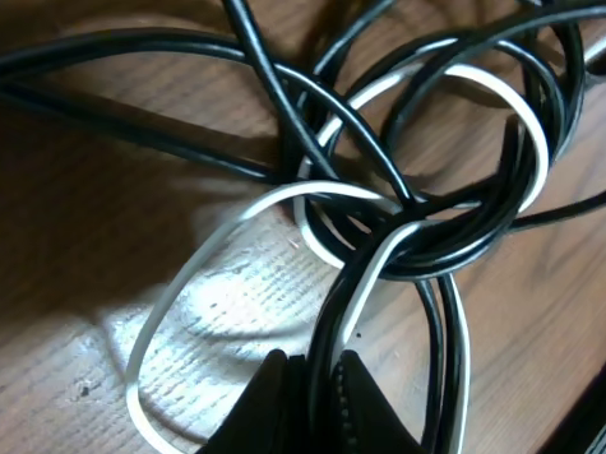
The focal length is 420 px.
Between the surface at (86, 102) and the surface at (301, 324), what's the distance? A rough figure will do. roughly 4 inches
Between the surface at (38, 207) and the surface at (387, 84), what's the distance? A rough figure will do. roughly 4 inches
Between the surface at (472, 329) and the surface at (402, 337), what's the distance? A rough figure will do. roughly 2 inches
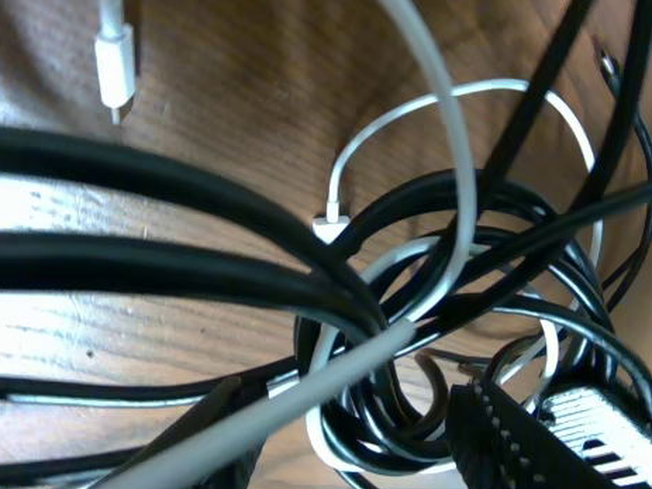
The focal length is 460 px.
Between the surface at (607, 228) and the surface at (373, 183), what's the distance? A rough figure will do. roughly 7 inches
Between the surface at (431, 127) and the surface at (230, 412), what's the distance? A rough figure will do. roughly 5 inches
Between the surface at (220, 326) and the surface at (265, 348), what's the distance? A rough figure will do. roughly 1 inch
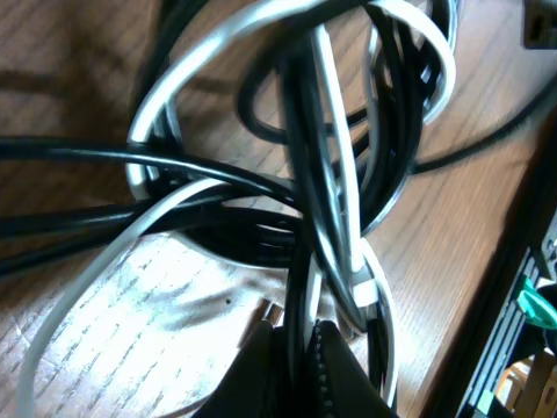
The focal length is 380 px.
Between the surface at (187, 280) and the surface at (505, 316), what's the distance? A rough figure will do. roughly 10 inches
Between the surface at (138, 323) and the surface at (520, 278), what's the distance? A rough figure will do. roughly 11 inches
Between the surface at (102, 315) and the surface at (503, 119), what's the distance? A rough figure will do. roughly 11 inches
